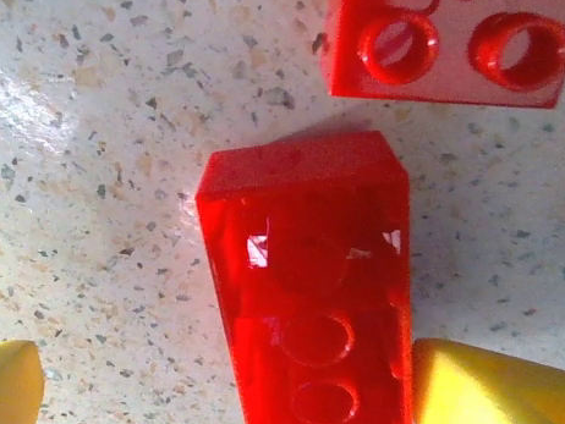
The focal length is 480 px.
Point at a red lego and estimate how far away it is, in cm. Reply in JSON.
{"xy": [312, 302], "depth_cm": 8.2}
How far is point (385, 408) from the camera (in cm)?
8.9
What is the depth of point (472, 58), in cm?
6.3
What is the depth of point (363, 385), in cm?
8.8
